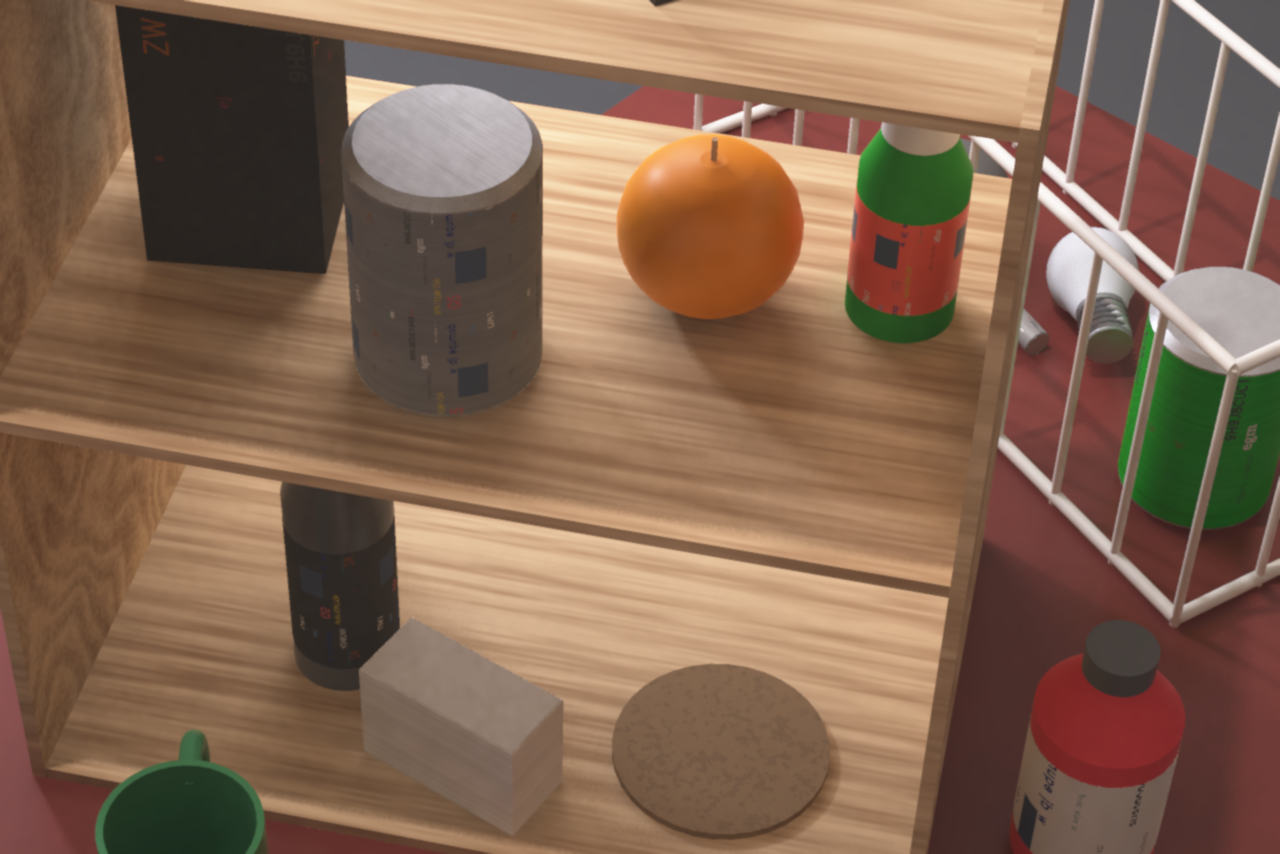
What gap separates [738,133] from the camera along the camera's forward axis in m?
1.581

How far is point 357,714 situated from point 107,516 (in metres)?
0.142

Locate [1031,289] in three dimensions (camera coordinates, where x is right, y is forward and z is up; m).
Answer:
(0.205, 1.494, 0.072)

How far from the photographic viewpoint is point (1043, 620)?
132.9 cm

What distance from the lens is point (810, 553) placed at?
1.055 m

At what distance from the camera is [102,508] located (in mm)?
1262

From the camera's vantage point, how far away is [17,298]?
1114mm

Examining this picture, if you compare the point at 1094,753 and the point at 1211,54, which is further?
the point at 1211,54

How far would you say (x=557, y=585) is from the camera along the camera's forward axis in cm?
132.8

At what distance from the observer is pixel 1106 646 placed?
1150 millimetres

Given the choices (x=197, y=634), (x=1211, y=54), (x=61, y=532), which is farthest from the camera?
(x=1211, y=54)

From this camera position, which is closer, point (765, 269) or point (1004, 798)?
point (765, 269)

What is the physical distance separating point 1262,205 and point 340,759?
1.734 ft

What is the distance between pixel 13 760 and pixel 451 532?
9.08 inches

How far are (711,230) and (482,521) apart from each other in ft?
0.997

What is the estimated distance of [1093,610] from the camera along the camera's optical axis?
1334 mm

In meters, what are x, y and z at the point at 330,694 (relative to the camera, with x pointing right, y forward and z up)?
(-0.138, 1.278, -0.120)
